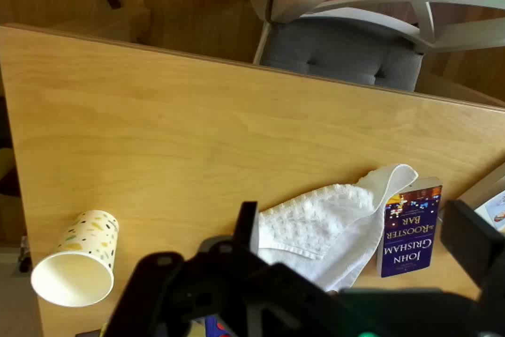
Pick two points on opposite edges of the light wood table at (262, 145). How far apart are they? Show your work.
Real span ≈ 74.6 cm
Edges: (20, 184), (503, 108)
Apparent span = √((503 - 20)² + (184 - 108)²) = 489 px
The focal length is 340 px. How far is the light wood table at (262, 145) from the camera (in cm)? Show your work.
Depth = focal length · real span / apparent span = 340 · 74.6 / 489 = 51.9 cm
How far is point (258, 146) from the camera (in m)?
0.517
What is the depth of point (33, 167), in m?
0.468
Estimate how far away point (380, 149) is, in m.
0.561
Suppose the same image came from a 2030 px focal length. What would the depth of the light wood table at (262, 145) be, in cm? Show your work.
Depth = focal length · real span / apparent span = 2030 · 74.6 / 489 = 309.7 cm
